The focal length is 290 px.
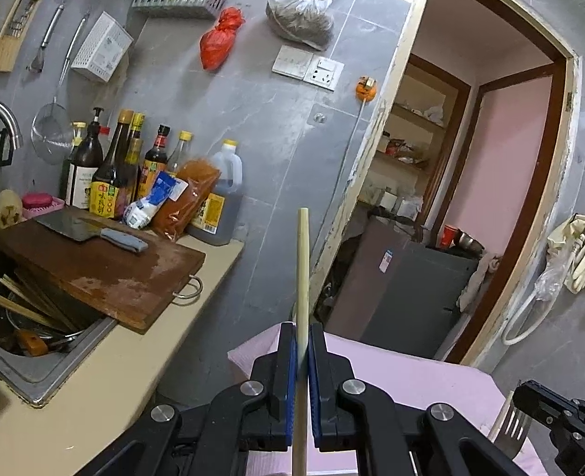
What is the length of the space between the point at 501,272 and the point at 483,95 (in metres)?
1.45

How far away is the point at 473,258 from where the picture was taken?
120.7 cm

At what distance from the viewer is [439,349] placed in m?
1.29

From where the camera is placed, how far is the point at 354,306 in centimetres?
144.4

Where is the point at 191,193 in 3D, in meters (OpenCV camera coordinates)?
(-0.230, -0.104, 0.622)

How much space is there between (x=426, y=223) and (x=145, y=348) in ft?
6.60

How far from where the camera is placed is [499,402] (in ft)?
1.28

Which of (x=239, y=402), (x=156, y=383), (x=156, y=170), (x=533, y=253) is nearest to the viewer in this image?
(x=239, y=402)

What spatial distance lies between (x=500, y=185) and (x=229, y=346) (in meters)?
1.52

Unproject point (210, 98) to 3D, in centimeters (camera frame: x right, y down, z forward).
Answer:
(-21.8, -37.6, 68.3)

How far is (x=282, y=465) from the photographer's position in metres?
0.22

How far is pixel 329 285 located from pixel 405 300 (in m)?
0.66

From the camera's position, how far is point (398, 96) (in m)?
1.88

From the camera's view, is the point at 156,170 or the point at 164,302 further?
the point at 156,170

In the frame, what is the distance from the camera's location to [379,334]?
1.25 metres

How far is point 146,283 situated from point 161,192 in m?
0.32

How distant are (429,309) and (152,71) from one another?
1455mm

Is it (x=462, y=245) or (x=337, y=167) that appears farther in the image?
(x=462, y=245)

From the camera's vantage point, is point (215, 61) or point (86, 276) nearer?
point (86, 276)

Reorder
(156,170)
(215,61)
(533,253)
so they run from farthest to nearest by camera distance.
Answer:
(533,253) > (156,170) > (215,61)

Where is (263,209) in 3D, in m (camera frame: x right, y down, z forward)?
(-0.076, -0.077, 0.757)

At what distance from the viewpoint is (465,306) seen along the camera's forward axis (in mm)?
1160

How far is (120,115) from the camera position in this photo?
51.7 cm
